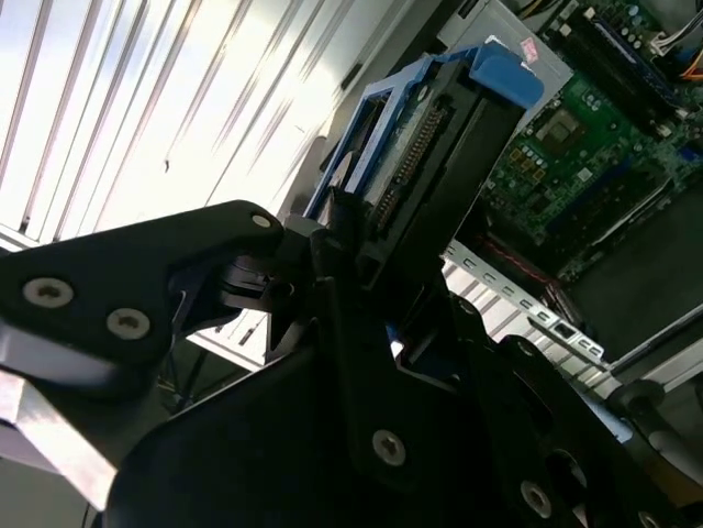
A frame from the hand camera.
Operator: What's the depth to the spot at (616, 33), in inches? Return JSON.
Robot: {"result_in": 15.3}
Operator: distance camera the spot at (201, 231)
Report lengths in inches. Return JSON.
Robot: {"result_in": 3.8}
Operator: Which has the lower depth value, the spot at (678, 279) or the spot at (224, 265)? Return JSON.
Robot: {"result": "spot at (224, 265)"}
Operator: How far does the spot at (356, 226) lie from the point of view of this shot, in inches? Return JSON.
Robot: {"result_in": 5.2}
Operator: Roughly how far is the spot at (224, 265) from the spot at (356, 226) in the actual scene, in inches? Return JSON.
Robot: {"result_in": 1.8}
